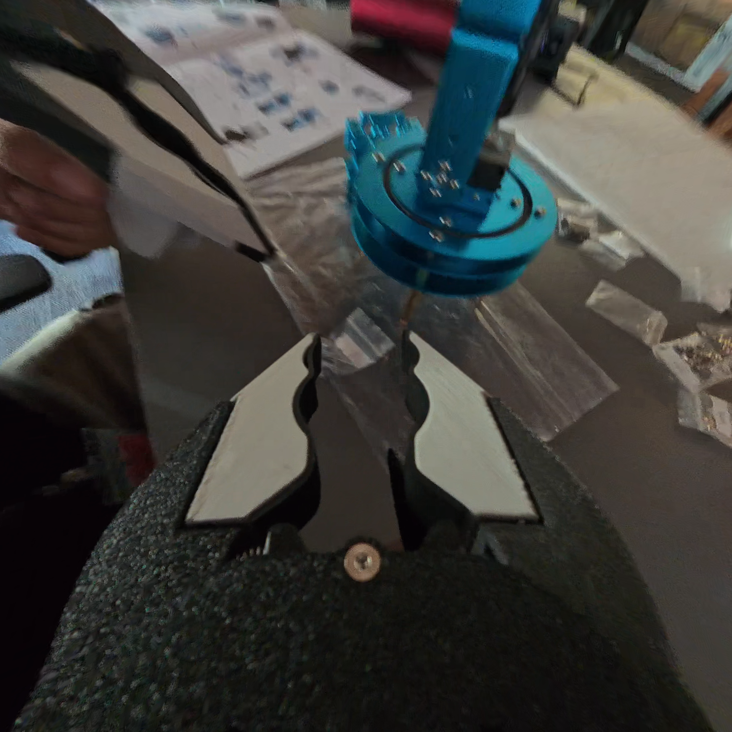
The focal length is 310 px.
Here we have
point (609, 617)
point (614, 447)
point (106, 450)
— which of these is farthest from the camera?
point (106, 450)

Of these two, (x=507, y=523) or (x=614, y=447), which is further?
(x=614, y=447)

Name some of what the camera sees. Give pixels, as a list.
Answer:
- clear plastic bag (356,344)

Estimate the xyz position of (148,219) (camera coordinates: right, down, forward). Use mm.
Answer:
(-103, -69, 145)

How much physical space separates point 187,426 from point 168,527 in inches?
5.08

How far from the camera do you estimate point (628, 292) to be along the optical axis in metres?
0.263

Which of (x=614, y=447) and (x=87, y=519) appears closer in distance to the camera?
(x=614, y=447)

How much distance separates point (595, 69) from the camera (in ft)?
1.656

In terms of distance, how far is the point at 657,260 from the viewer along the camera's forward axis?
28.7 cm

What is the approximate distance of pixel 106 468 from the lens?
0.265m

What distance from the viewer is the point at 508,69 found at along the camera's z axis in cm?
11.4

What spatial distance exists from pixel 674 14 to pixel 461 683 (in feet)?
15.864

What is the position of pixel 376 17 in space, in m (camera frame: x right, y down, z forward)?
(0.014, -0.476, 0.420)

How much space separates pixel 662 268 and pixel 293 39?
0.522 metres

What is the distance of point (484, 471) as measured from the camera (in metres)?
0.071

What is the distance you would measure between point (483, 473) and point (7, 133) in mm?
227

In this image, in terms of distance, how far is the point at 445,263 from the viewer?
16.4 cm

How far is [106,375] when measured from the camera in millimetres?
344
